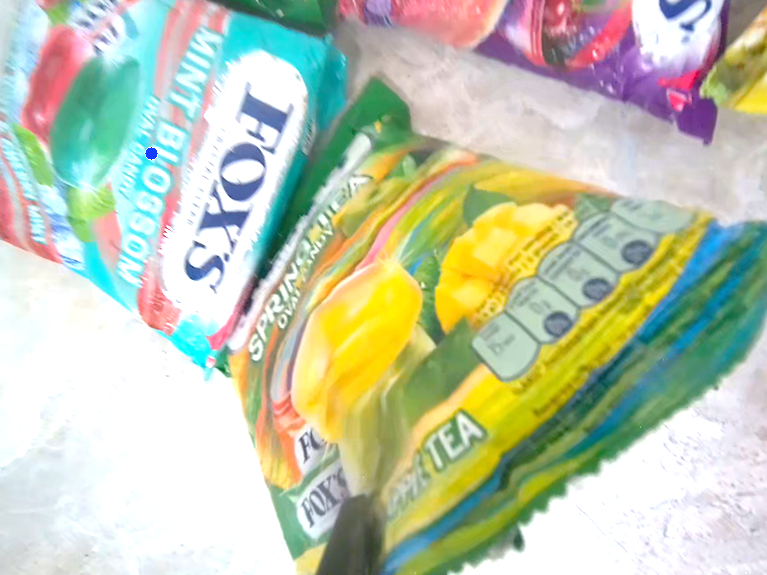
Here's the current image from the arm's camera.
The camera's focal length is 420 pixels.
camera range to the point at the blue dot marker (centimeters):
16
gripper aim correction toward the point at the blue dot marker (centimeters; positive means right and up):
[-8, 6]
